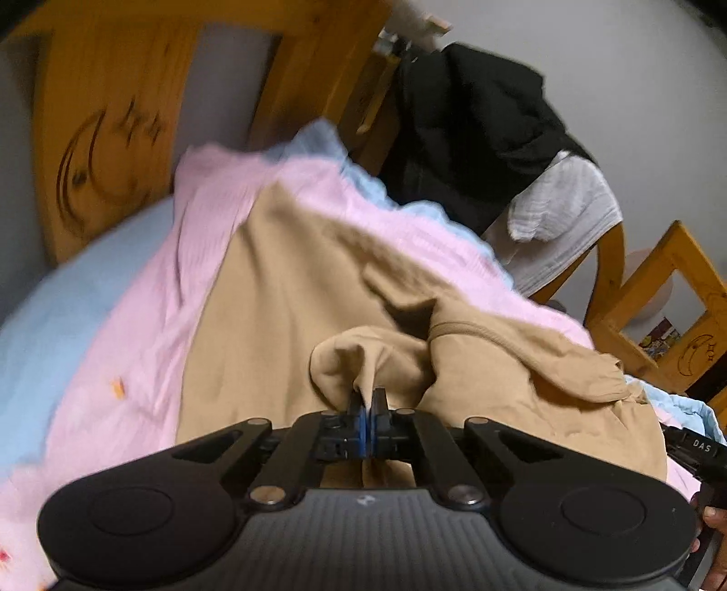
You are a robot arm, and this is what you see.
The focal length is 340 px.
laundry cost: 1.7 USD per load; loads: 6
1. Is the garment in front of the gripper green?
No, it's tan.
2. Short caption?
Gripper over a tan garment on bedding
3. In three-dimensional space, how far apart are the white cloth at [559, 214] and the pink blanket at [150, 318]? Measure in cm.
82.7
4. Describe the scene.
A tan garment lies crumpled on pink and light blue bedding, with a black gripper in the foreground. Behind it is wooden furniture with carved moon and star designs, and a black item and a whitish cloth hang over part of it. A plain grey wall fills the background.
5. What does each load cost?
1.7 USD
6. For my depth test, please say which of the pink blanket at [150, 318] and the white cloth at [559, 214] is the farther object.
white cloth
